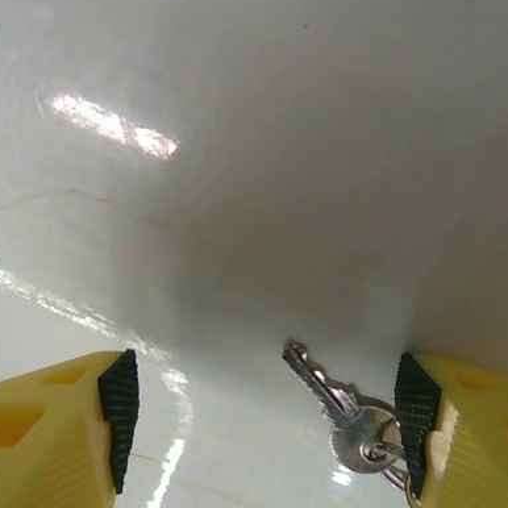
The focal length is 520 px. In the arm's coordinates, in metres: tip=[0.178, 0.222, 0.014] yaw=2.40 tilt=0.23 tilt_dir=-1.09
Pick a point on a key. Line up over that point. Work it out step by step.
Key: pixel (352, 417)
Spot straight below the gripper: (274, 358)
Error right in the image ≈ 0.015 m
Error up in the image ≈ -0.012 m
Image right, in the arm's axes = (cos(yaw), sin(yaw)) = (cos(2.40), sin(2.40)) = (-0.737, 0.675)
Image up, in the arm's axes = (-sin(yaw), cos(yaw)) = (-0.675, -0.737)
Move = error right · image right + error up · image up = 0.015 · (-0.737, 0.675) + (-0.012) · (-0.675, -0.737) = (-0.003, 0.019) m
Target = tip + move = (0.178, 0.222) + (-0.003, 0.019) = (0.175, 0.241) m
Distance to move = √((-0.003)² + 0.019²) = 0.019 m
Lined up before moving (within 0.02 m)? 0.019 < 0.02, so yes
